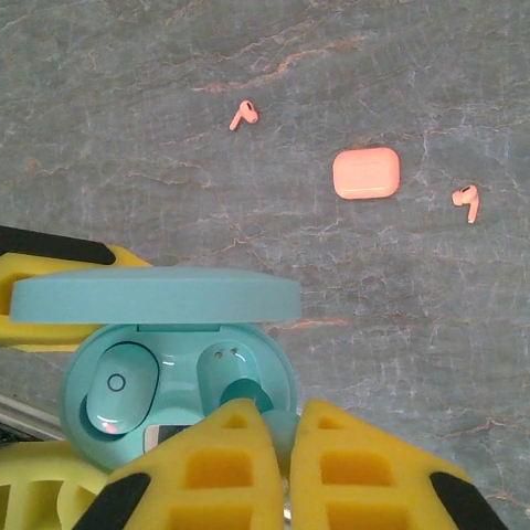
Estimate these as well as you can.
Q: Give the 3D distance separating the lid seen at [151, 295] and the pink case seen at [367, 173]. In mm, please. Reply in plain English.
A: The direct distance between the lid seen at [151, 295] and the pink case seen at [367, 173] works out to 340 millimetres.
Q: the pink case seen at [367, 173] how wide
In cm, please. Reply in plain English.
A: In reality, the pink case seen at [367, 173] is 6.0 centimetres wide.
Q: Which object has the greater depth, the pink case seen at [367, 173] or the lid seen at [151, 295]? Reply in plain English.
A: Between the pink case seen at [367, 173] and the lid seen at [151, 295], the more distant from the lens is the pink case.
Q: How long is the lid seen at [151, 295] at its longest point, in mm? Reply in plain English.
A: In real life, the lid seen at [151, 295] is about 55 millimetres long.
